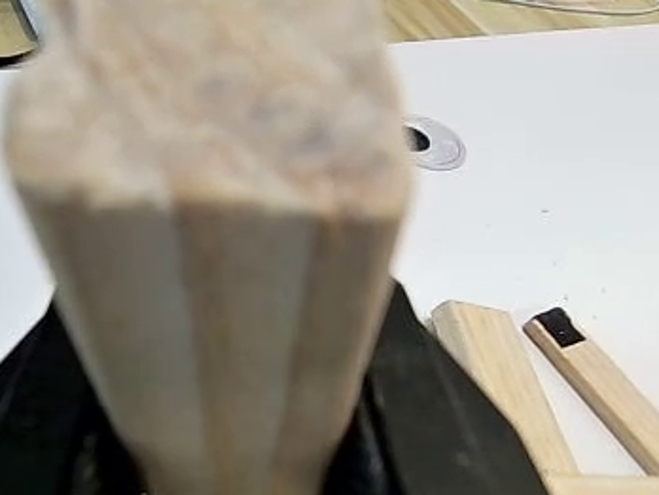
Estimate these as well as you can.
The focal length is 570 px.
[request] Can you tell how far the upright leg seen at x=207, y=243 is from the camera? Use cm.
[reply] 4.5 centimetres.
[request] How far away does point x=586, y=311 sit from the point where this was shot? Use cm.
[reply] 35.6 centimetres.
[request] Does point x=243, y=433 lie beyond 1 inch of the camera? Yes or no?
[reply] Yes.
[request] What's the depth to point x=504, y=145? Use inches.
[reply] 17.4 inches.
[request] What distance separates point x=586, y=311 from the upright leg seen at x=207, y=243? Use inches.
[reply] 13.7 inches.
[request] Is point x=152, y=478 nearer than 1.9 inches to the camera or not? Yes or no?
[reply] No.
